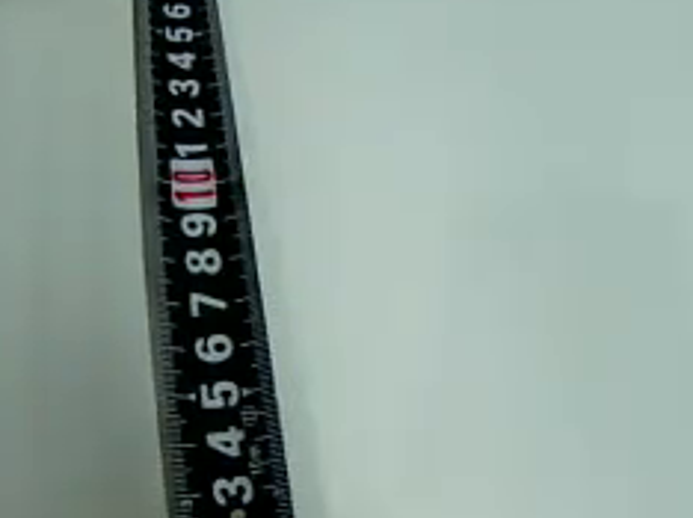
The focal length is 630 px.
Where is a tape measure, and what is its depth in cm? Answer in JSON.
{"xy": [223, 442], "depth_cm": 11.7}
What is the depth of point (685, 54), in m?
0.17
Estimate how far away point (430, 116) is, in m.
0.16
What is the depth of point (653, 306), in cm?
14.1
